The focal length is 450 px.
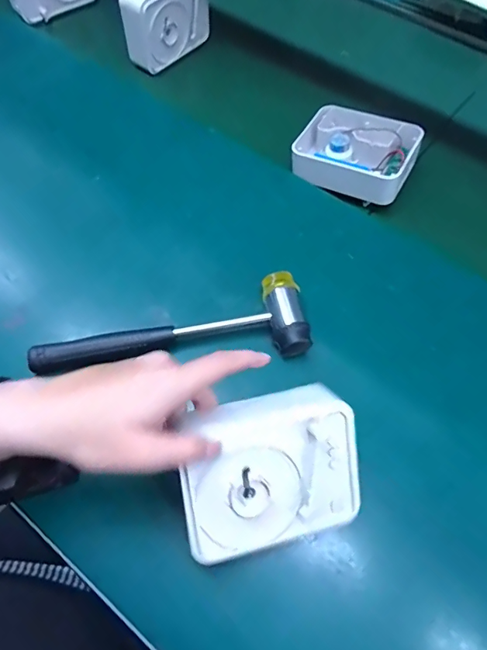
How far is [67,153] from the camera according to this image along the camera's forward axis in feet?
1.836

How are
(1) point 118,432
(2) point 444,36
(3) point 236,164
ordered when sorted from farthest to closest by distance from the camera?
(2) point 444,36, (3) point 236,164, (1) point 118,432

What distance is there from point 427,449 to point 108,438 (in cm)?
35.9

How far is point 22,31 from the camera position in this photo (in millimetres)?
633

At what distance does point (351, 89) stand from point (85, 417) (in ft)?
1.911

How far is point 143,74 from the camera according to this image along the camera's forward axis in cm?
62.5

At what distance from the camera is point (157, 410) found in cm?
26.8

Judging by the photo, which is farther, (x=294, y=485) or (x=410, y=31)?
(x=410, y=31)

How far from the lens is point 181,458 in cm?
27.2

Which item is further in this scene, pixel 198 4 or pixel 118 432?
pixel 198 4

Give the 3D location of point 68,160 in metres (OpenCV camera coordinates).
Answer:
(-0.217, -0.205, 0.555)

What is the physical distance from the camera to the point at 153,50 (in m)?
0.613

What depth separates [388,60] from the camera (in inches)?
30.49

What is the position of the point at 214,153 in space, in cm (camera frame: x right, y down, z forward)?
(-3.6, -21.4, 55.9)

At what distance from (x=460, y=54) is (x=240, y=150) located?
43.2 cm

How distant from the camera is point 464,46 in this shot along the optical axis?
700 mm

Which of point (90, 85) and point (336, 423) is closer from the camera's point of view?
point (336, 423)

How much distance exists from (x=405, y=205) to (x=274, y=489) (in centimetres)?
37.8

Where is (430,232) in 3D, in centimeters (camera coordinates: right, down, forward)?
(22.0, -10.9, 52.5)

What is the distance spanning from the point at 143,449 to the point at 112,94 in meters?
0.513

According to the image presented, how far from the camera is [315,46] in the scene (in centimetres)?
85.8

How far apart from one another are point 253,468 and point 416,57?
0.757 m

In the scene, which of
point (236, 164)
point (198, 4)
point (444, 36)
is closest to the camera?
point (236, 164)
